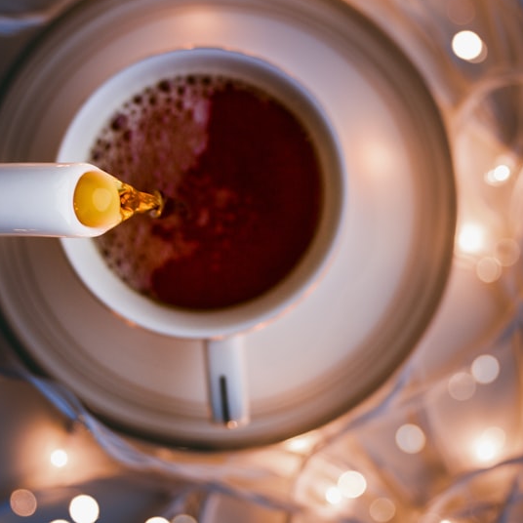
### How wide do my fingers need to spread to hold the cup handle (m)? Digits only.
0.01

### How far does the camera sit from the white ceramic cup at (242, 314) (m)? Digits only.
0.28

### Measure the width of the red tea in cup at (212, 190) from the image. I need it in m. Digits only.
0.07

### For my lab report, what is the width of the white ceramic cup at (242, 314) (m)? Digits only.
0.08

